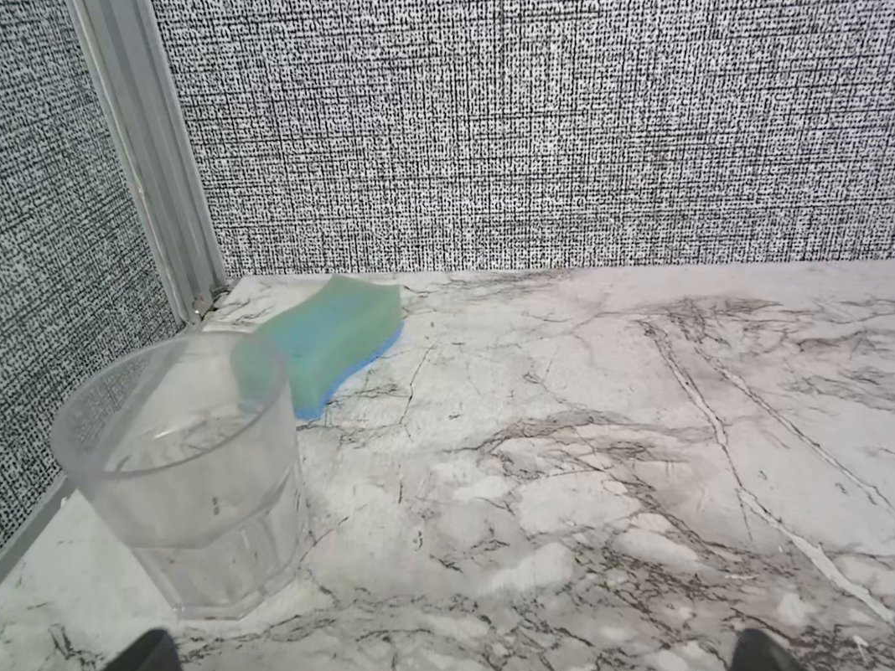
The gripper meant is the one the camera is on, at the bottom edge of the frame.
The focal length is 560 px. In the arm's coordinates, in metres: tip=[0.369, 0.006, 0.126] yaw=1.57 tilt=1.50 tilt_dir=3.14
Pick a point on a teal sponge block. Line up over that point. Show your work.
Teal sponge block: pixel (331, 332)
Spot straight below the gripper: below the image
Offset right in the image ≈ -0.072 m
Offset up in the image ≈ 0.256 m
Image right, in the arm's axes = (cos(yaw), sin(yaw)) = (cos(1.57), sin(1.57)) = (0.001, 1.000)
Image up, in the arm's axes = (-sin(yaw), cos(yaw)) = (-1.000, 0.001)
Move = offset right × image right + offset up × image up = -0.072 × (0.001, 1.000) + 0.256 × (-1.000, 0.001) = (-0.256, -0.072) m
New position = tip + move = (0.369, 0.006) + (-0.256, -0.072) = (0.113, -0.066) m
Distance to move = √((-0.256)² + (-0.072)²) = 0.266 m
Lined up before moving (within 0.02 m)? 0.266 ≥ 0.02, so no
